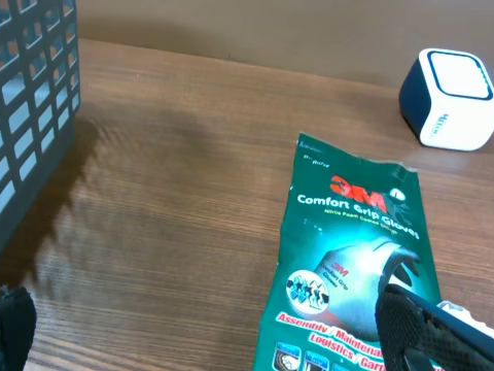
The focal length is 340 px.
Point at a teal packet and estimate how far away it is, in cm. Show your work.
Pixel: (354, 236)
Edges: (280, 252), (437, 284)
Size in the image = sqrt((437 - 280)**2 + (284 - 252)**2) = 160 px
Physical size ~ 13.1 cm
Depth = focal length * physical size / size in the image = 340 * 13.1 / 160 = 27.8 cm
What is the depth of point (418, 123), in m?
0.440
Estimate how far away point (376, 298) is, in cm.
24.0
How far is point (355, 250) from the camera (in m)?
0.268
